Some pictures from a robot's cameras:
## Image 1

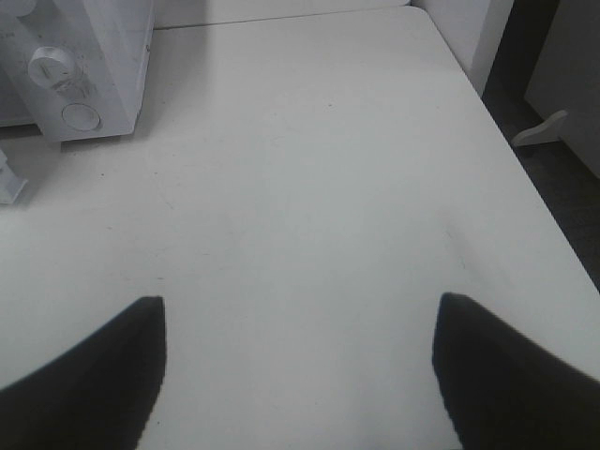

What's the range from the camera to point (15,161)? About 51.2 centimetres
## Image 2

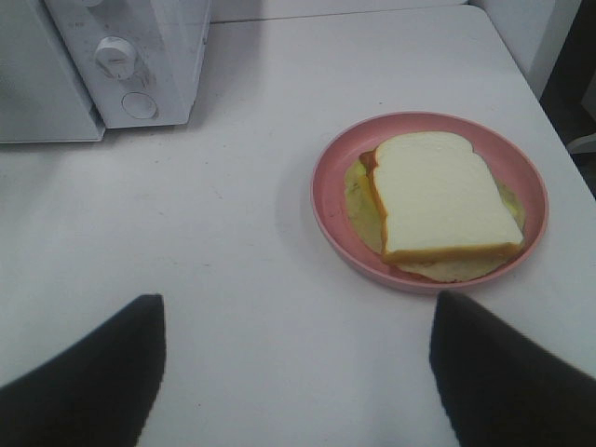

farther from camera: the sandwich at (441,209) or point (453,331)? The sandwich at (441,209)
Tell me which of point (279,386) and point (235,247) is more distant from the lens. Point (235,247)
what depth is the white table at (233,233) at About 44.0 centimetres
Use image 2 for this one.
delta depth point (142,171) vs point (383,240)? About 12.6 centimetres
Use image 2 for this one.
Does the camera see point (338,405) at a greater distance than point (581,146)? Nope
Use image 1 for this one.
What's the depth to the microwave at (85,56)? About 43.5 centimetres
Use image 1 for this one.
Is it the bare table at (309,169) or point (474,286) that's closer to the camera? Point (474,286)
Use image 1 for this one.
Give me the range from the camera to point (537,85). About 146.7 centimetres
